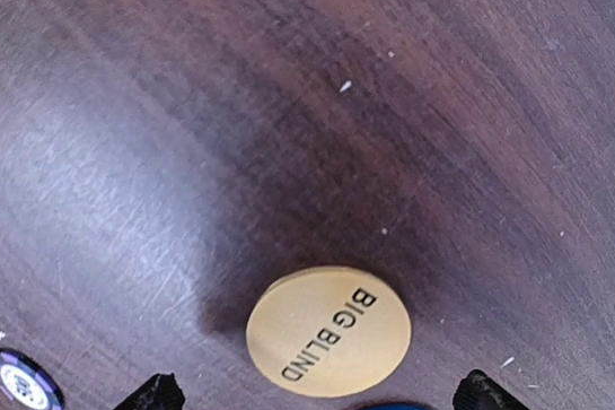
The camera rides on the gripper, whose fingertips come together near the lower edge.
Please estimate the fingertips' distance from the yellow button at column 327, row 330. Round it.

roughly 0.02 m

